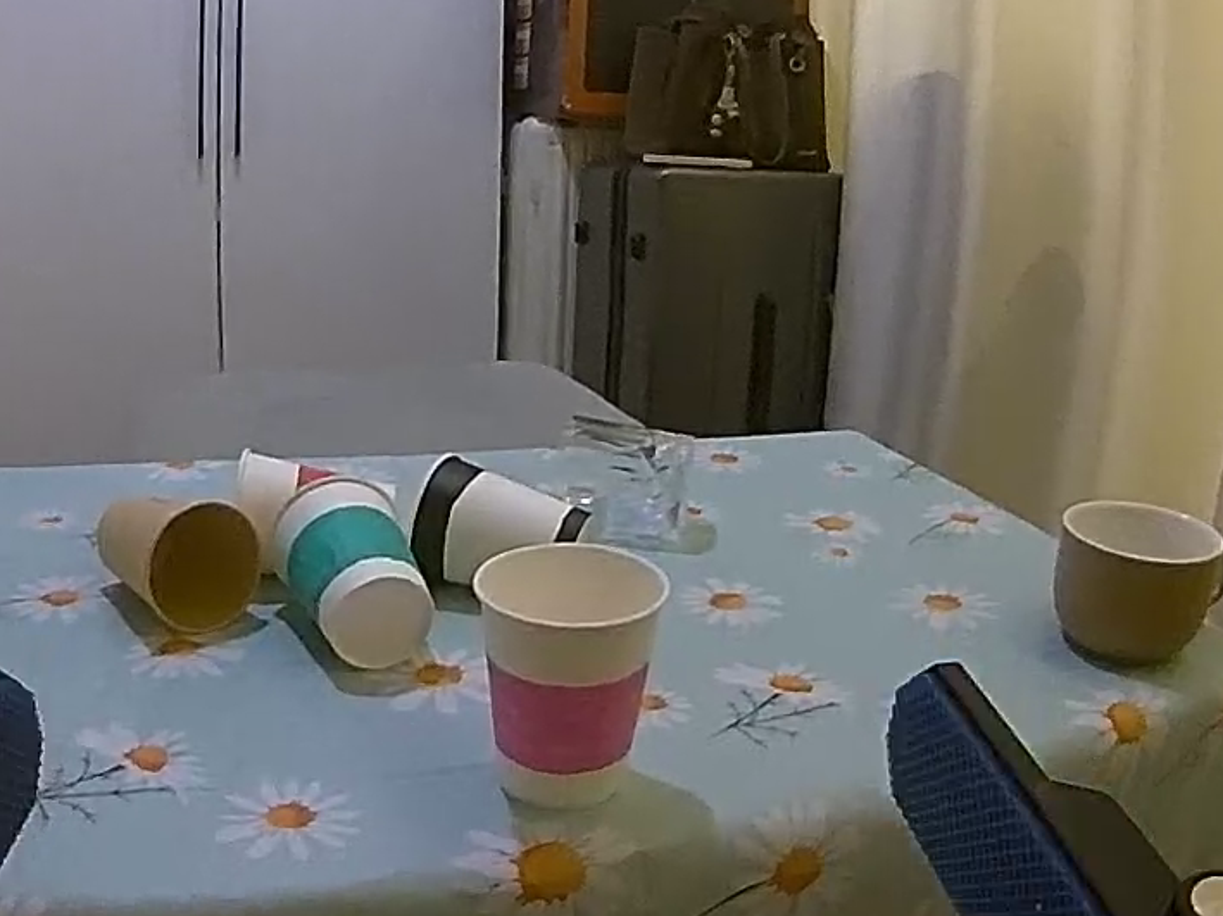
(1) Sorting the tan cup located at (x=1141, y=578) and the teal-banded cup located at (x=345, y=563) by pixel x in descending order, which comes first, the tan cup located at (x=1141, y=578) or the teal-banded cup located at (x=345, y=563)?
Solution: The tan cup
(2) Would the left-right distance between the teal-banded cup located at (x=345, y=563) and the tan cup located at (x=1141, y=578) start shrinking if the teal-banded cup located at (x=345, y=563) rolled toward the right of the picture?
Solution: Yes
